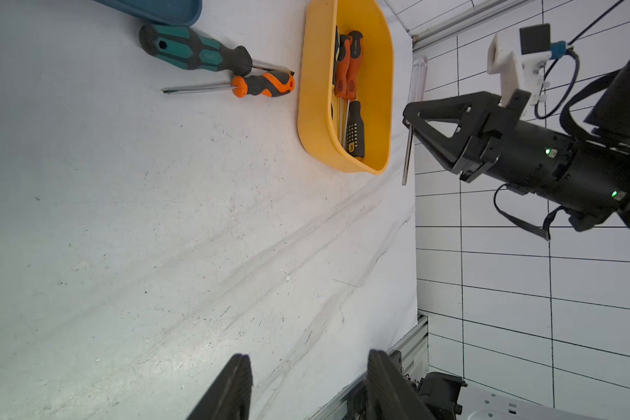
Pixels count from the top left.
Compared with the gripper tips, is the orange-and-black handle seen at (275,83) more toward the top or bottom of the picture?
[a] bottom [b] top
[b]
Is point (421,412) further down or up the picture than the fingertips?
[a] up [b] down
[b]
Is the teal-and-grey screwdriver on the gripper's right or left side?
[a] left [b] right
[a]
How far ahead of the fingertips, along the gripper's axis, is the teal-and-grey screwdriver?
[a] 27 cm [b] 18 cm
[b]
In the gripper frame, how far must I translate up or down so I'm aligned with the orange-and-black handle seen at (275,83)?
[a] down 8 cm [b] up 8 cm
[b]
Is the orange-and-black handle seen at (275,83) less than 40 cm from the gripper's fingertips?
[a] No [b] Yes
[b]
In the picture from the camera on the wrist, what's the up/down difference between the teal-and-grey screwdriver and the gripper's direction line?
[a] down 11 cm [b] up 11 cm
[b]
